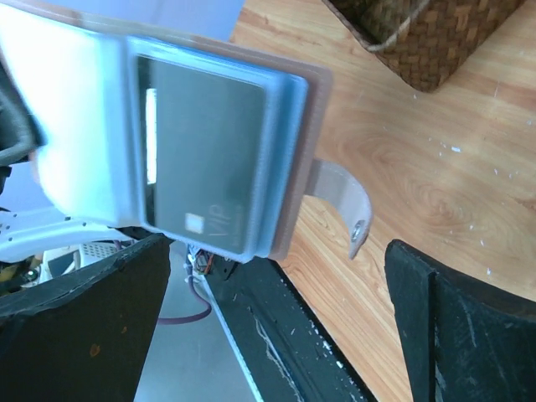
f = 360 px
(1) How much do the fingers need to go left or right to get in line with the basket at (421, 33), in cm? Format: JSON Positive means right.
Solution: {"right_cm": 10.2}
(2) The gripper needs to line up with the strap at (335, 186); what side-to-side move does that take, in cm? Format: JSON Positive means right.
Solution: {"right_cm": 2.7}
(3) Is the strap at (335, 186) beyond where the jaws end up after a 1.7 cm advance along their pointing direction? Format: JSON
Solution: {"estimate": true}
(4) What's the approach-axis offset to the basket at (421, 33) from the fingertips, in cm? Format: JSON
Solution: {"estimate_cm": 18.2}
